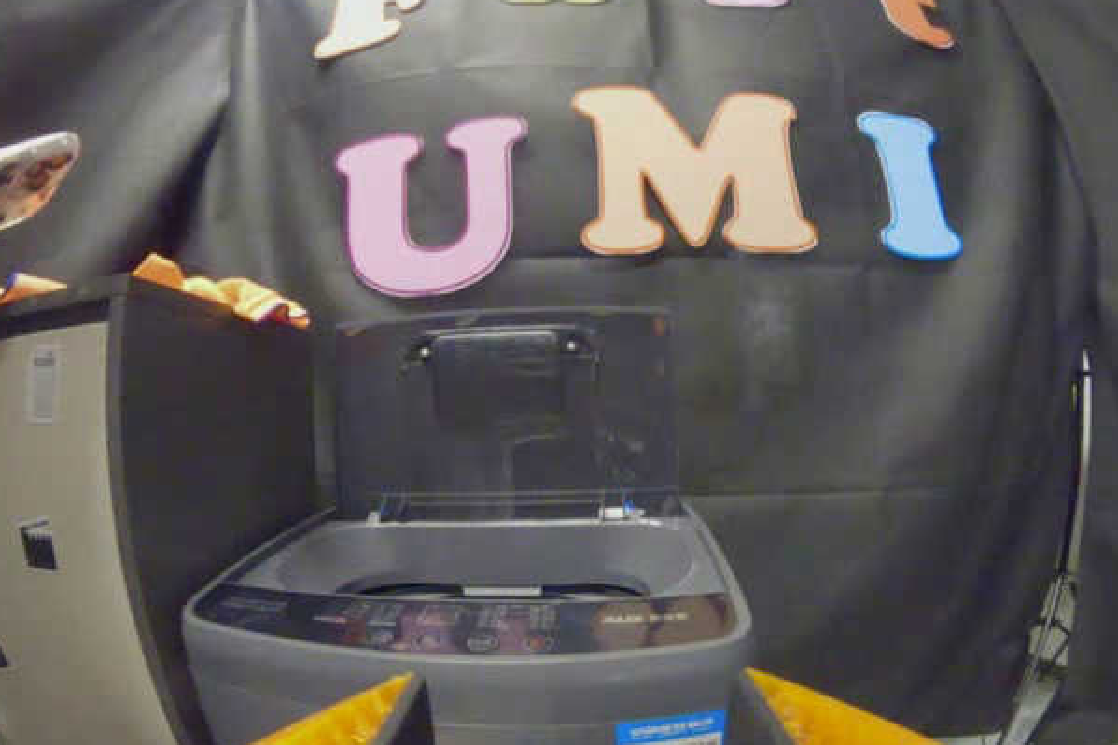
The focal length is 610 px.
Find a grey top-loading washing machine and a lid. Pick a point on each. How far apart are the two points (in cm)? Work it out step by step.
Grey top-loading washing machine: at (512, 572), depth ≈ 56.5 cm
Lid: at (504, 407), depth ≈ 58.4 cm
Offset across the image ≈ 18.0 cm
Depth offset = 58.4 − 56.5 = 1.9 cm
Straight-line distance = √(offset across the image² + depth offset²) = √(18.0² + 1.9²) = 18.1 cm
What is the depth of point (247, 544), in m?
0.455
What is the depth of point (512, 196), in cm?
80.9
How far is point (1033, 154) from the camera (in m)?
0.794
